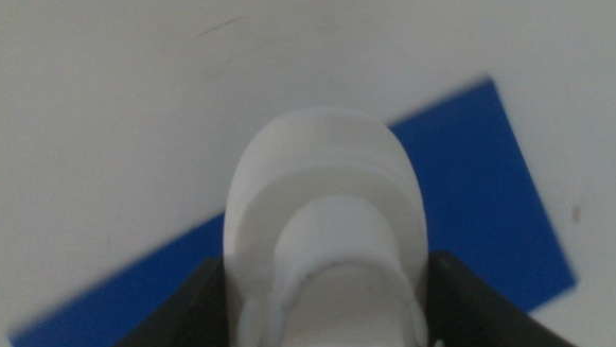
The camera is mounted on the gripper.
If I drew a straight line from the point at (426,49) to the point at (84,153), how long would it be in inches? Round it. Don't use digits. five inches
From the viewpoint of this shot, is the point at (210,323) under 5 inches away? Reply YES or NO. YES
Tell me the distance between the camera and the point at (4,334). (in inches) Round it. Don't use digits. seven inches
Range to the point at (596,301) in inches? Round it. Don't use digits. eight inches
